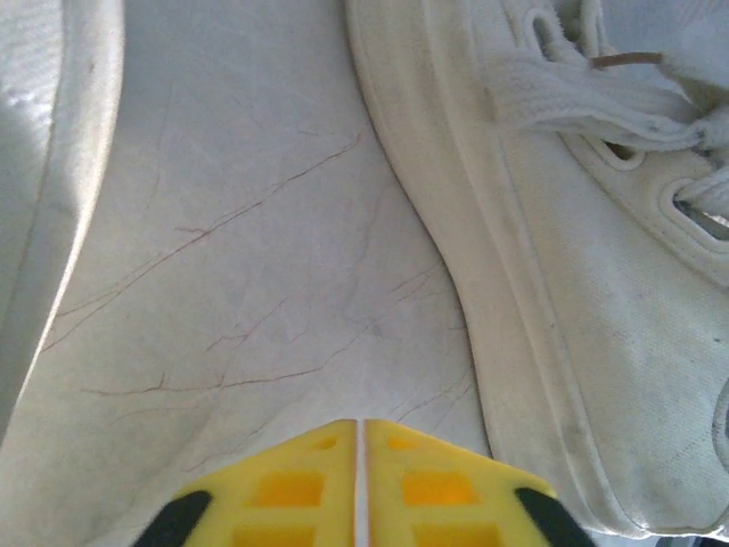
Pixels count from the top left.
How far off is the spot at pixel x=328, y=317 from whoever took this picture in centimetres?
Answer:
13.7 cm
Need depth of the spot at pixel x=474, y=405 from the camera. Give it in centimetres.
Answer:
17.4 cm
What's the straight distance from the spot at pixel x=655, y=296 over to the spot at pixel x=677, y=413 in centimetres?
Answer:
3.8 cm
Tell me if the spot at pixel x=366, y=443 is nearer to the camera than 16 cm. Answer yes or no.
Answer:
yes
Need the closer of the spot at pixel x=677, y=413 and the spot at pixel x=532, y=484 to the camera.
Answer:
the spot at pixel x=532, y=484
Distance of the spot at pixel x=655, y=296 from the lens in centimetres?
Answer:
13.2 cm
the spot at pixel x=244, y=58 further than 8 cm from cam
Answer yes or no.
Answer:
yes
